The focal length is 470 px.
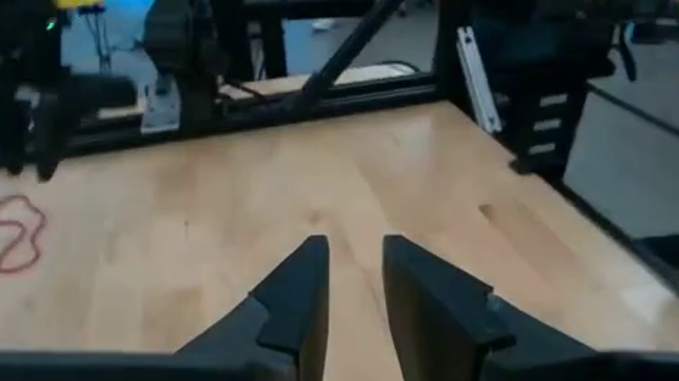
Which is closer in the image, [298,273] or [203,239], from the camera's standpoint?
[298,273]

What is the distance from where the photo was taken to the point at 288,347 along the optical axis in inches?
2.30

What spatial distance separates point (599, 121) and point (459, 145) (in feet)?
7.074

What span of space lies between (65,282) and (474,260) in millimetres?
367

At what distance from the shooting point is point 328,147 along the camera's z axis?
0.597 m

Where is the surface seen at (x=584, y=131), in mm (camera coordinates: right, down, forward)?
(1178, -285, 2294)

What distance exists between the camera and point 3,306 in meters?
0.385

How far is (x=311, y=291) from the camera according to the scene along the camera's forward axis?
7.6 centimetres

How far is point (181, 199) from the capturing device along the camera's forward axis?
51.1 centimetres

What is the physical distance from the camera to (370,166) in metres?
0.558

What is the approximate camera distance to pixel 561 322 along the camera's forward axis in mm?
361

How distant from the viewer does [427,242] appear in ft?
1.450

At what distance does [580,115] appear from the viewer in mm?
766

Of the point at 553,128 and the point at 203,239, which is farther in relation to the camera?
the point at 553,128

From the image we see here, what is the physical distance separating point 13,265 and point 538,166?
22.02 inches

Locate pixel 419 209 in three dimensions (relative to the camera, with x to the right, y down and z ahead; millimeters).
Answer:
(81, 19, 485)

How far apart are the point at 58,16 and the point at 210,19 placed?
242 millimetres

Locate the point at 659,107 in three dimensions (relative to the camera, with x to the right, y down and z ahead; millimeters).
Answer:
(1661, -435, 2487)

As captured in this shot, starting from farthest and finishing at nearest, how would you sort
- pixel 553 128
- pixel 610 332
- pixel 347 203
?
pixel 553 128, pixel 347 203, pixel 610 332

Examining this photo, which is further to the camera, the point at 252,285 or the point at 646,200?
the point at 646,200

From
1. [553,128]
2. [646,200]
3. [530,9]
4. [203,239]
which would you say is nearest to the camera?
[203,239]

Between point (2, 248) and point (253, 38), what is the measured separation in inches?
32.58

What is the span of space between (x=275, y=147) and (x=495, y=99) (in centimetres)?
35.0
